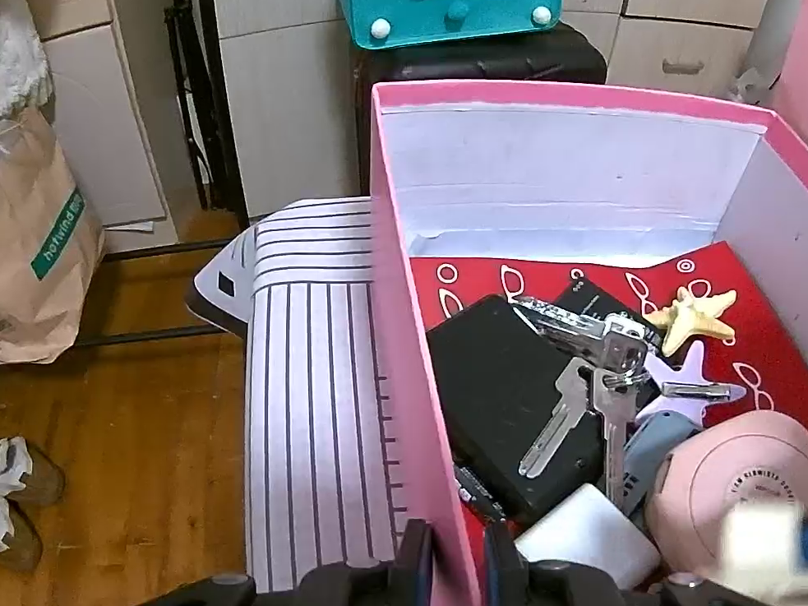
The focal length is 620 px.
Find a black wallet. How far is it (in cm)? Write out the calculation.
Location: (497, 370)
Edge pixels: (455, 315), (567, 494)
Apparent size = sqrt((567 - 455)^2 + (494 - 315)^2) = 211 px
Physical size ≈ 9.0 cm
Distance = focal length * physical size / apparent size = 620 * 9.0 / 211 = 26.4 cm
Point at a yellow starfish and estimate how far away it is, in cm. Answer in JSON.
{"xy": [694, 314], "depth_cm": 28.4}
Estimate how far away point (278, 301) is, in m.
0.304
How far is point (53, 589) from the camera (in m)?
0.824
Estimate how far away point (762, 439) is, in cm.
21.1
